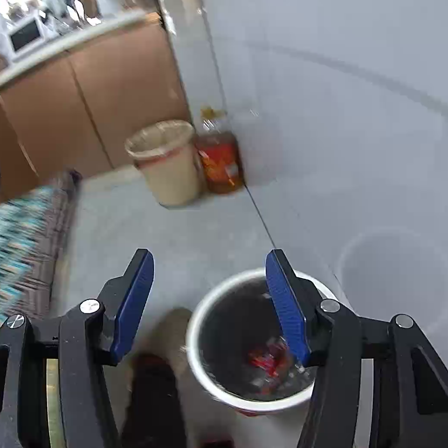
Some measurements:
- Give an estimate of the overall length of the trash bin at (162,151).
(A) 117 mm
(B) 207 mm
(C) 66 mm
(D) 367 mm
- D
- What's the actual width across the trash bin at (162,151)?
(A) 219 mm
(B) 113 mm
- A
